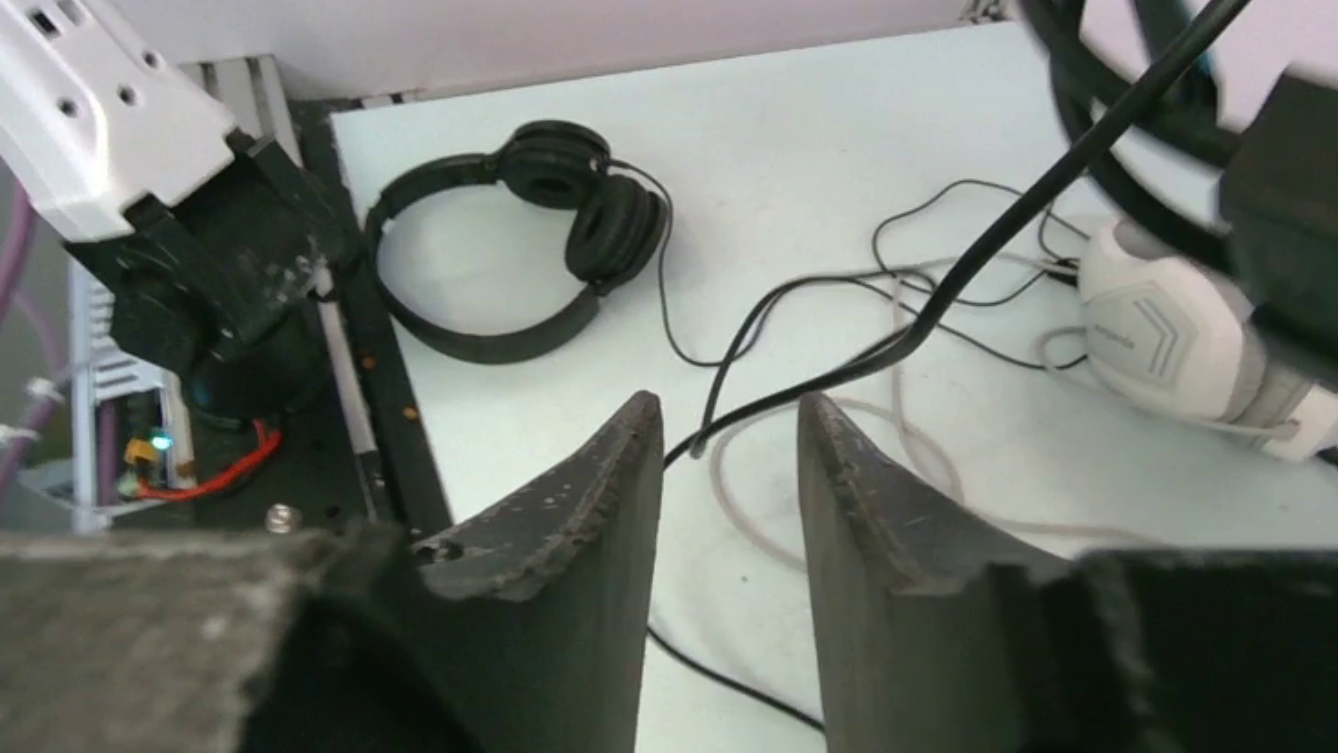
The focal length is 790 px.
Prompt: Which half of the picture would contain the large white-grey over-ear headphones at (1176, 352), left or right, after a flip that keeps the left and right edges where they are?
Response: Right

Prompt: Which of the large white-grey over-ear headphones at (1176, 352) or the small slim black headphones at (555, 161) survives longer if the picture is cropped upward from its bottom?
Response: The small slim black headphones

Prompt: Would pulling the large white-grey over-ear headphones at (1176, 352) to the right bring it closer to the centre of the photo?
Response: No

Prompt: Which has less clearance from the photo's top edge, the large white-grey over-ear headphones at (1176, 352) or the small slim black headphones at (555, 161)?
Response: The small slim black headphones

